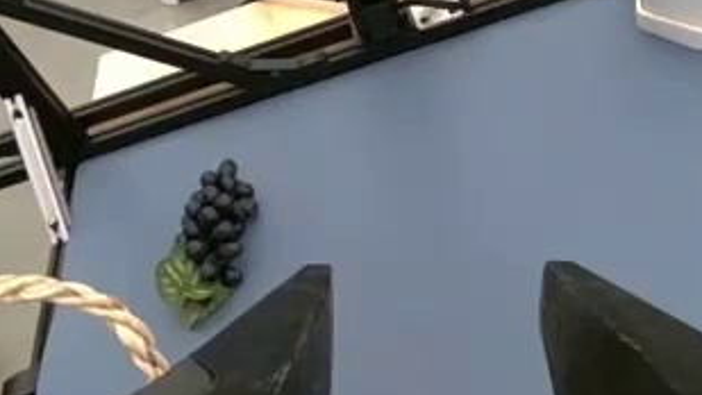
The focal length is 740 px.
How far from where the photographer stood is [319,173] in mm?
685

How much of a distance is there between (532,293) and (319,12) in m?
0.436

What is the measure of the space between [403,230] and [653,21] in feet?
0.975

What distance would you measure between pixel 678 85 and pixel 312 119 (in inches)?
13.38

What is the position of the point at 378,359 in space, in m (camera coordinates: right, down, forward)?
(0.020, 0.120, 0.548)

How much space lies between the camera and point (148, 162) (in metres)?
0.770

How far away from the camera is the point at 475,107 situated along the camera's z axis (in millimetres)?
678

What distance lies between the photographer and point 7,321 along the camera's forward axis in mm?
1891

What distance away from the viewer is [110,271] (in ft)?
2.257

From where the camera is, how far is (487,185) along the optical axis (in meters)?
0.618

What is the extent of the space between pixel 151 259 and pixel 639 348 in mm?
643

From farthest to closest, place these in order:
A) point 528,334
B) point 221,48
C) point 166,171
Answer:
point 221,48 > point 166,171 > point 528,334

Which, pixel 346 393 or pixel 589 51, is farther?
pixel 589 51

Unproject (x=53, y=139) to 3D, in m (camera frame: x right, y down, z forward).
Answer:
(-0.313, -0.061, 0.772)

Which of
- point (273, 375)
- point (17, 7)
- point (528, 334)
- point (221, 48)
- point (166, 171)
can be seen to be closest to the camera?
point (273, 375)

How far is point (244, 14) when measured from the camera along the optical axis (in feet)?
2.859

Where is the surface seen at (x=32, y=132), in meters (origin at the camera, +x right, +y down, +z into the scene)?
(-0.319, -0.065, 0.736)

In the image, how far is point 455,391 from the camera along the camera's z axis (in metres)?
0.515

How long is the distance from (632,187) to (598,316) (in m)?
0.526

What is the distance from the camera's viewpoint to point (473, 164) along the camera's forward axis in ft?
2.087

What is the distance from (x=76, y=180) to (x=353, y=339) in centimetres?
39.0

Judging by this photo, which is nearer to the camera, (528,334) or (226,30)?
(528,334)

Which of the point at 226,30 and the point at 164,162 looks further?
the point at 226,30
